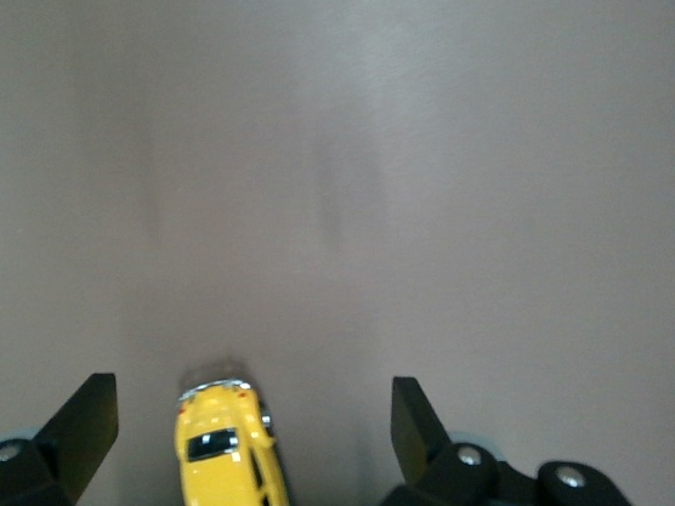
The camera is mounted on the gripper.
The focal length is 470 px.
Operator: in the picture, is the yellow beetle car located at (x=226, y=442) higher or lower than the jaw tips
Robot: lower
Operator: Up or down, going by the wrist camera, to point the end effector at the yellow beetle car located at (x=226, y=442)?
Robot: down
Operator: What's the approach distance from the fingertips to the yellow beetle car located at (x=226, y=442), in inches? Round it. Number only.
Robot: 2
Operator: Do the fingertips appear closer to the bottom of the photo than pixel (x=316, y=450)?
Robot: no
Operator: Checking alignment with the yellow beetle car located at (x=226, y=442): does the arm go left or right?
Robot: left
